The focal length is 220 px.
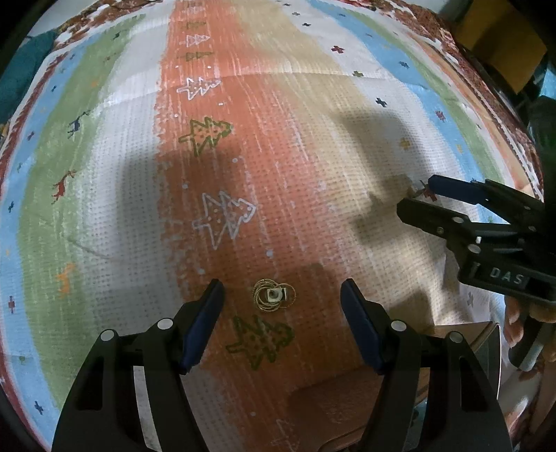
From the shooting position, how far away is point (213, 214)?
0.436ft

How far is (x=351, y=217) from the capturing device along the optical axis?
0.15 metres

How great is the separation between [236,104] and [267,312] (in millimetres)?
164

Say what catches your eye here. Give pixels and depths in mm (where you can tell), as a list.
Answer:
- square pendant [273, 295]: 125 mm
- wooden box [476, 331]

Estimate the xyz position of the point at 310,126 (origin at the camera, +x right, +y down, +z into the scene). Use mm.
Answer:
(27, -84, 167)

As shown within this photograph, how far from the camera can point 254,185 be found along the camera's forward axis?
0.468 feet

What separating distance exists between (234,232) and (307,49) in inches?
10.20

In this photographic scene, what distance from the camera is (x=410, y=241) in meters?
0.15

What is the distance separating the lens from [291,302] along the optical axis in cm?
12.5

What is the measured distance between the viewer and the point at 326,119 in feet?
0.57

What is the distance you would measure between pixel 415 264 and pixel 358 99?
0.17m

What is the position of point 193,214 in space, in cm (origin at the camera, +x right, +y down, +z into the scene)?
(-5.4, -0.8, 13.1)

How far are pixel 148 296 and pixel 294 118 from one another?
174 mm

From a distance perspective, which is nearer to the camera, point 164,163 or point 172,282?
point 172,282

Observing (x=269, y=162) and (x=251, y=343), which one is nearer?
(x=251, y=343)

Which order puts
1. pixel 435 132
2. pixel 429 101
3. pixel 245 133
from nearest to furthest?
pixel 245 133
pixel 435 132
pixel 429 101

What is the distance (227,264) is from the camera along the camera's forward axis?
12.5cm

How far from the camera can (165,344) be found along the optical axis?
0.200 feet
